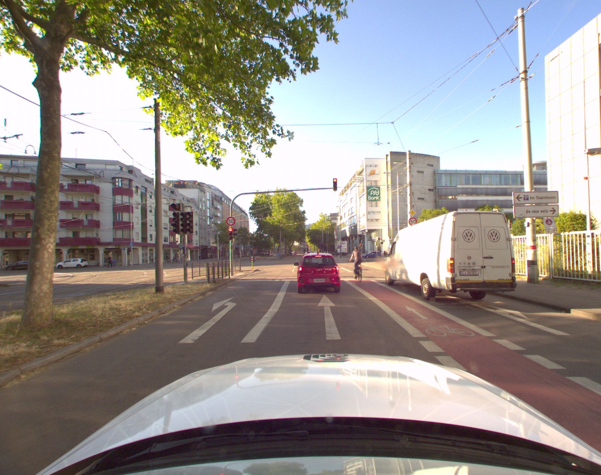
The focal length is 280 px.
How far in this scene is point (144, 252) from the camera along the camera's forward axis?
54348 mm

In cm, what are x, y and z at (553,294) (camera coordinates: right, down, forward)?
(795, 175, 799)

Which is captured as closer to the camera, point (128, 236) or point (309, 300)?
point (309, 300)

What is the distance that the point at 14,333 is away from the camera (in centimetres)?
489

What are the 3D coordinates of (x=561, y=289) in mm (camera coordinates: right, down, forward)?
(8918, 1736, 8658)

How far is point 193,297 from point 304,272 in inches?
149

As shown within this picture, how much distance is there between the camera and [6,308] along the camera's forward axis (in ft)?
31.1

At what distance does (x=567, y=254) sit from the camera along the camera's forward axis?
10.0 meters

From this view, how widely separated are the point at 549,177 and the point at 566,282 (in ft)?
85.3

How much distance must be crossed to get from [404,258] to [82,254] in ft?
190

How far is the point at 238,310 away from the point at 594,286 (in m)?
11.8

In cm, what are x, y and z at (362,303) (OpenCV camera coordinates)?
(180, 188, 768)

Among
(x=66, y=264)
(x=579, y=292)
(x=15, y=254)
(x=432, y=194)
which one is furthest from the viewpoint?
(x=432, y=194)

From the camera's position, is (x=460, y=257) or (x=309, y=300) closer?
(x=460, y=257)

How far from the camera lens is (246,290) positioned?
11.3 metres

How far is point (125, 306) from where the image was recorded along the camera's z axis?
282 inches

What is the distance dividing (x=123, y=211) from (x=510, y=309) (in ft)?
177

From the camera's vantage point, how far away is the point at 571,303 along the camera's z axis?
6.68 meters

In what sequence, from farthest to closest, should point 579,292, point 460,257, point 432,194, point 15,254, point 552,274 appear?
point 432,194
point 15,254
point 552,274
point 579,292
point 460,257

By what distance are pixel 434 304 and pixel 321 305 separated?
3.19m

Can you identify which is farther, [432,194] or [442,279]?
[432,194]

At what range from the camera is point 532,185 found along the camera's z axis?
68.1 m

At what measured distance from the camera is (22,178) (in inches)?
1844
